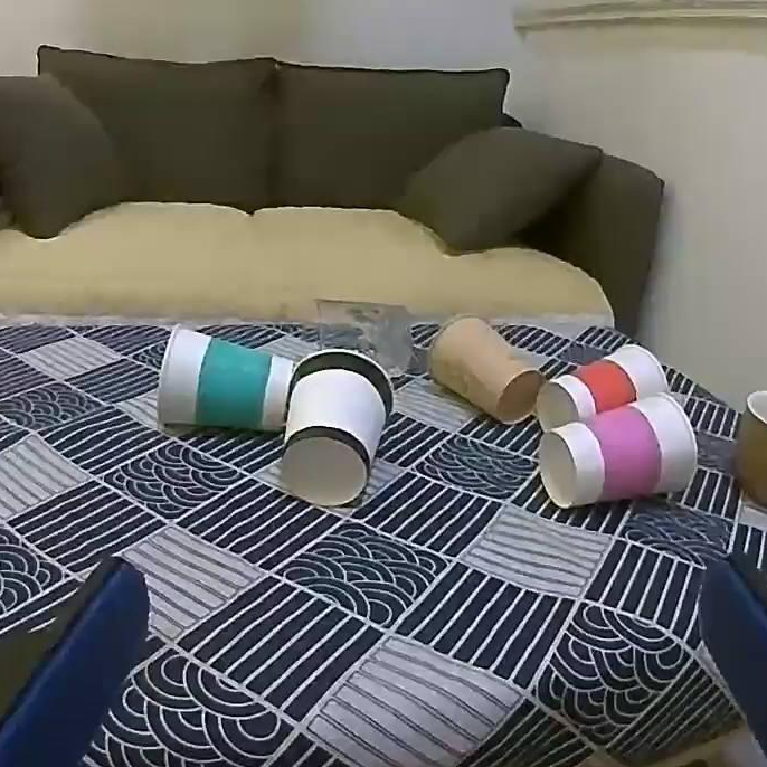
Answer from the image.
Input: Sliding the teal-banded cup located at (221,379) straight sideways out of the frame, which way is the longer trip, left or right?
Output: Right
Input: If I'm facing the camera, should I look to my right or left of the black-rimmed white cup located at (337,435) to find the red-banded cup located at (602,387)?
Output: Left
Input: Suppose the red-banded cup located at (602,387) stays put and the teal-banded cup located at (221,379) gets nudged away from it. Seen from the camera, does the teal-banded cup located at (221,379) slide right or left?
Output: Left
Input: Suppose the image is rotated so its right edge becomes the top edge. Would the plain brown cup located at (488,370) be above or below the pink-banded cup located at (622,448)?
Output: Below
